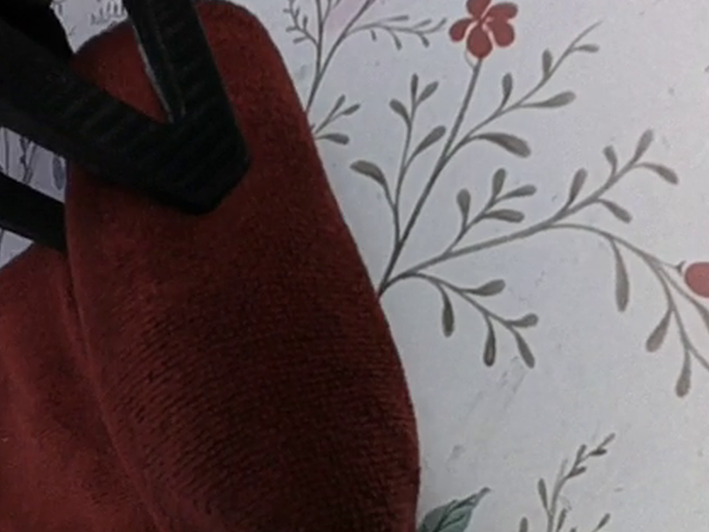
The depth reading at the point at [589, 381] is 105 mm.
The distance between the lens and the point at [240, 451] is 81 mm.
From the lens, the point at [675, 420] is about 96 mm away.
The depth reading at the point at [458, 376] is 117 mm.
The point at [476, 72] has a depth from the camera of 128 mm.
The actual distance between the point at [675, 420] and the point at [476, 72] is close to 87 mm.
